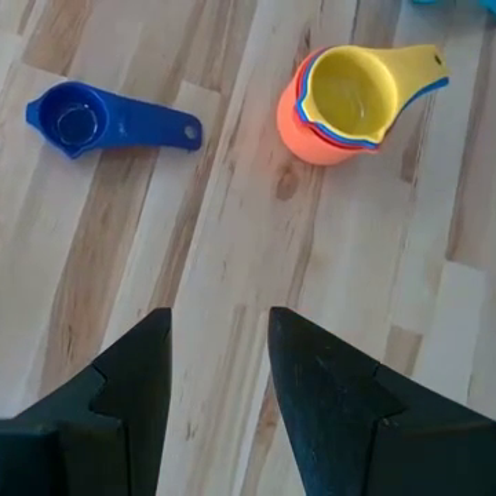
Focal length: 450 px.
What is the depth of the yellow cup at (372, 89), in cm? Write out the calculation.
Physical span: about 7.1 cm
Edges: (372, 48), (372, 148)
Span in pixels = 148 - 48 = 100 px
Distance = focal length * physical span / span in pixels = 450 * 7.1 / 100 = 31.9 cm
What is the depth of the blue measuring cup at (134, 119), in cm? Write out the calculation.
Physical span: about 13.2 cm
Edges: (26, 119), (197, 119)
Span in pixels = 197 - 26 = 171 px
Distance = focal length * physical span / span in pixels = 450 * 13.2 / 171 = 34.7 cm
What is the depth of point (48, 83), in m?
0.354
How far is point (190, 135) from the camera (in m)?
0.361
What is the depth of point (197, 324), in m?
0.349
